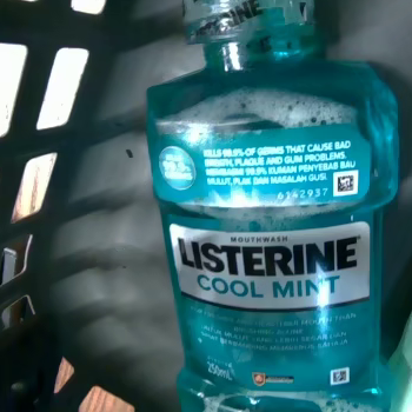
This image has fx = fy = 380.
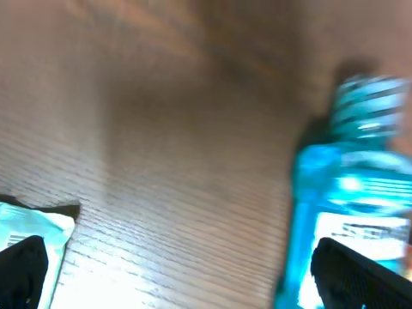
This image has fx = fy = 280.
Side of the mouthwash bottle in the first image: right.
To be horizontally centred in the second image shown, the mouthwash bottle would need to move left.
